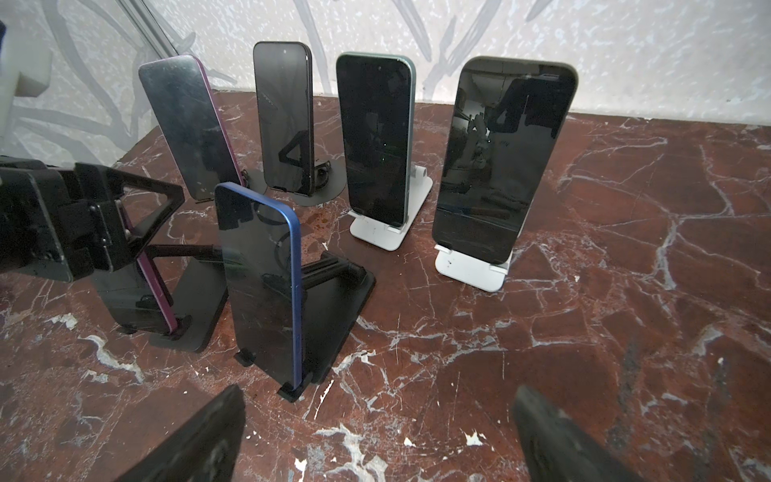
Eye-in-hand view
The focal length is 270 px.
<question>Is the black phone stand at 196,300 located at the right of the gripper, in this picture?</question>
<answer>No</answer>
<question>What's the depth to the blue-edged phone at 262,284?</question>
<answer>18.6 cm</answer>
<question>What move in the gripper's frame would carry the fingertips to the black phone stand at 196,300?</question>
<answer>Left: 21.2 cm; down: 10.8 cm; forward: 19.1 cm</answer>
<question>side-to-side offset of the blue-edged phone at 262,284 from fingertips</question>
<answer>Left: 8.0 cm</answer>
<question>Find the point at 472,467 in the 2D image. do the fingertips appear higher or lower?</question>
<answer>Higher</answer>
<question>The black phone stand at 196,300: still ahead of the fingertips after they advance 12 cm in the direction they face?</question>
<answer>Yes</answer>
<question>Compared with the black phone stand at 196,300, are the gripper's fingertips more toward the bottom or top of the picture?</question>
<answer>Bottom</answer>
